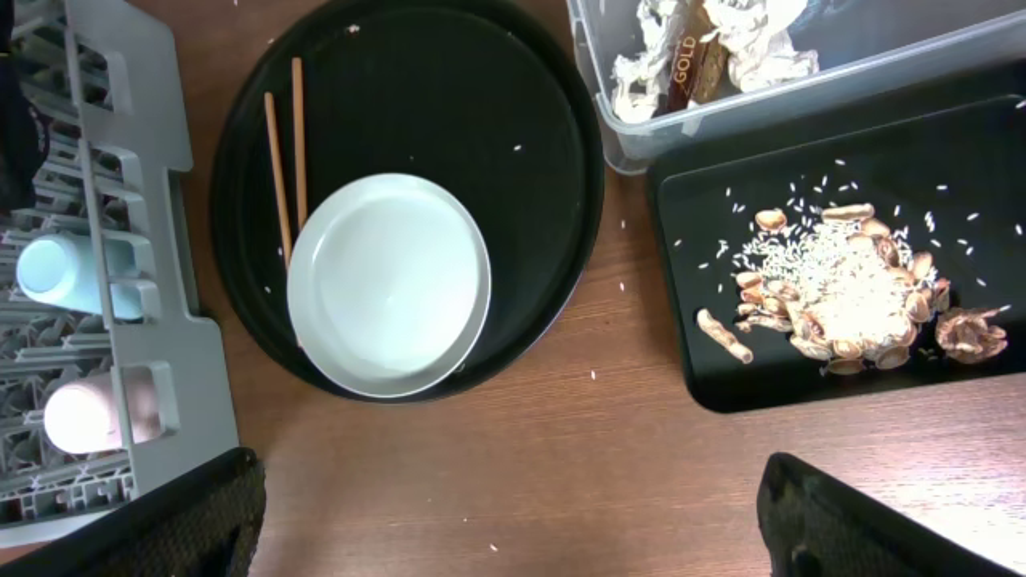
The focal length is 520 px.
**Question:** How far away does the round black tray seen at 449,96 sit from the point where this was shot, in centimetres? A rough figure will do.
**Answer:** approx. 45 centimetres

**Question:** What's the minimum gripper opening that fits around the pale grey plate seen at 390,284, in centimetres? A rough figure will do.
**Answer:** approx. 18 centimetres

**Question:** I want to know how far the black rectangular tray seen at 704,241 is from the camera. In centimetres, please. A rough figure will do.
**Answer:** approx. 40 centimetres

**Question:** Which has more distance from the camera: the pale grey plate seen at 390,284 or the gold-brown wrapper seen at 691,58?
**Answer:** the pale grey plate

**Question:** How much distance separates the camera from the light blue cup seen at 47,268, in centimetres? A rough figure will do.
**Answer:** approx. 42 centimetres

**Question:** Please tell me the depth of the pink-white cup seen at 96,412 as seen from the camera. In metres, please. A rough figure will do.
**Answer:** approx. 0.40 metres

